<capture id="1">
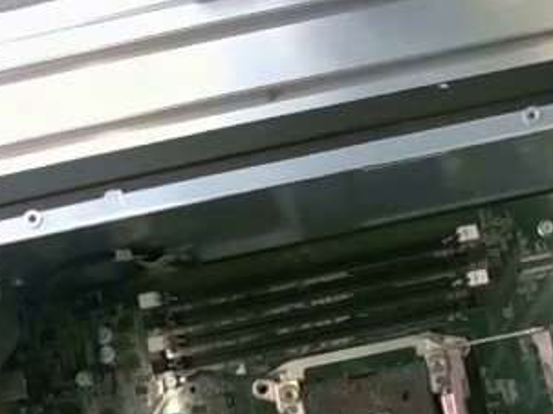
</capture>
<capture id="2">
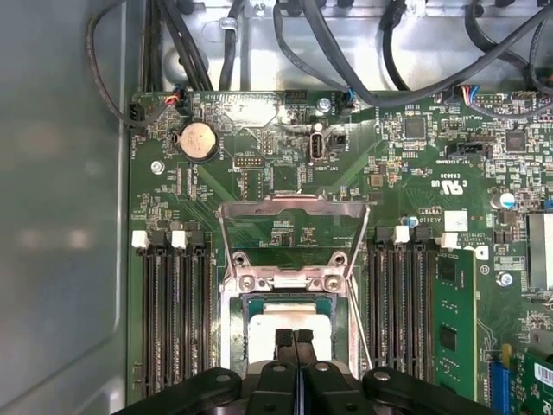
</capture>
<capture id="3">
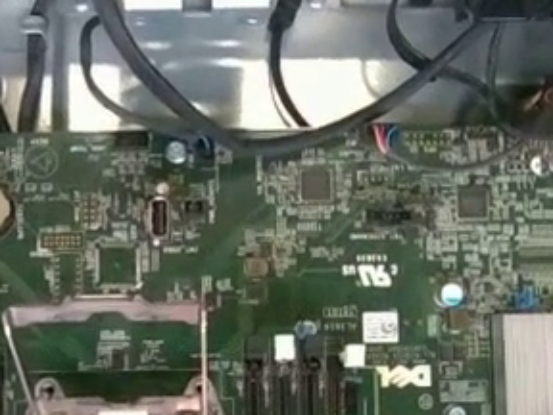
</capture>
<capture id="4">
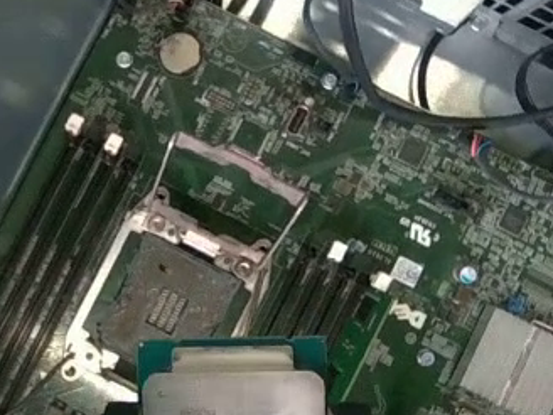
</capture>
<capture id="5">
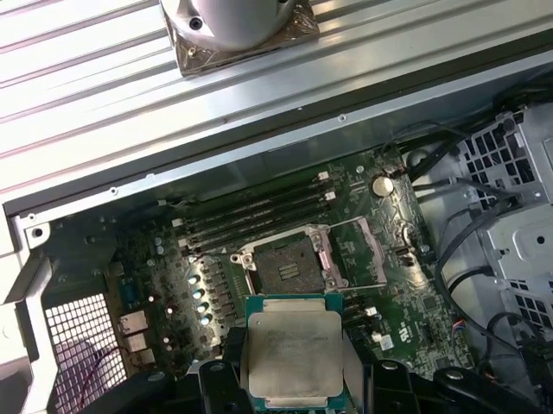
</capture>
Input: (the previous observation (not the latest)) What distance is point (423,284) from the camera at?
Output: 33.3 cm
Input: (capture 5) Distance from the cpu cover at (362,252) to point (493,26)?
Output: 27.6 cm
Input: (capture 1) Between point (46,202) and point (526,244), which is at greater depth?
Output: Point (526,244)
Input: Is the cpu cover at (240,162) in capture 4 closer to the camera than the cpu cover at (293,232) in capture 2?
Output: No
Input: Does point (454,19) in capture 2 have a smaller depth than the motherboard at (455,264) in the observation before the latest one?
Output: Yes
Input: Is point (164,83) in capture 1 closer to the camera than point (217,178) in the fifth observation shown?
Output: No
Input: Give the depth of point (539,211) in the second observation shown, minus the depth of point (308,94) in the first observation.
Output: -18.4 cm
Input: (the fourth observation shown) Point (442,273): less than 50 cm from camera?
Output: Yes
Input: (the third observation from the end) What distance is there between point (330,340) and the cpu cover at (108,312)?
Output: 8.2 cm
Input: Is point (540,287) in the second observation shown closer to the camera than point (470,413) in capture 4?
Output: Yes
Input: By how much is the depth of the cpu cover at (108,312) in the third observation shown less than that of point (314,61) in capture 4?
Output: 5.6 cm
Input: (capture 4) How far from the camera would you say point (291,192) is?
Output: 32.1 cm
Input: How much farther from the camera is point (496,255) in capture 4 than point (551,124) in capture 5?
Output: 7.5 cm
